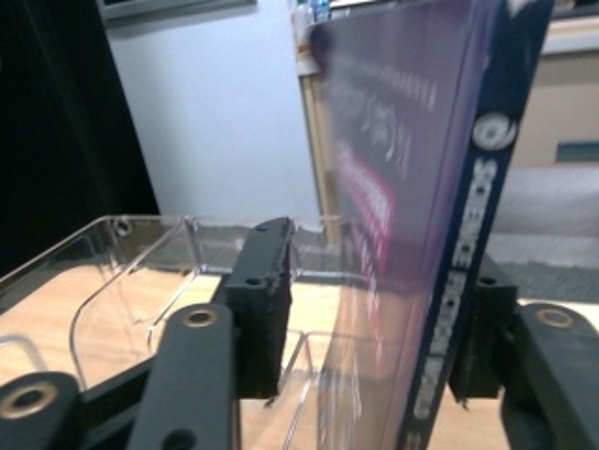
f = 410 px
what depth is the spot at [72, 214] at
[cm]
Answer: I'd estimate 150.5 cm.
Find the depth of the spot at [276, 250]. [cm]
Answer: It's roughly 9.4 cm from the lens.
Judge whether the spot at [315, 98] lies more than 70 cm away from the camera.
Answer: Yes
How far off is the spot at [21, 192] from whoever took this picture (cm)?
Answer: 140.1 cm from the camera.
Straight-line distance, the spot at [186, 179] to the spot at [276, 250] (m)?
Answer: My estimate is 1.707 m.
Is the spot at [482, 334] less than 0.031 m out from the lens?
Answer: No
